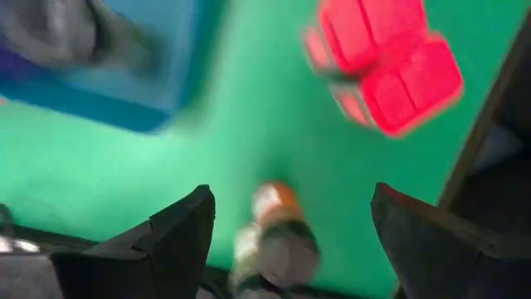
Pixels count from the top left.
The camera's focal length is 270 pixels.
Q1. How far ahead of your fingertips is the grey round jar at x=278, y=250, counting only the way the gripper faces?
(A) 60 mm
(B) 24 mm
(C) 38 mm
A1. (A) 60 mm

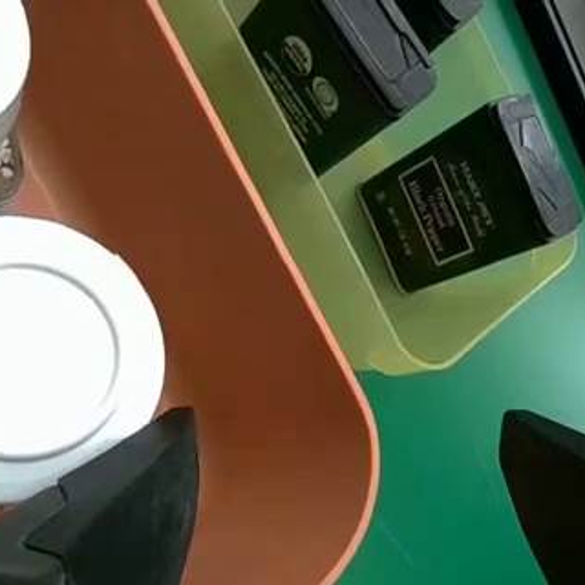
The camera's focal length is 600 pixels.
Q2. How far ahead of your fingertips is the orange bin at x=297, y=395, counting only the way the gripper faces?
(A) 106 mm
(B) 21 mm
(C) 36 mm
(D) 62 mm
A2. (D) 62 mm

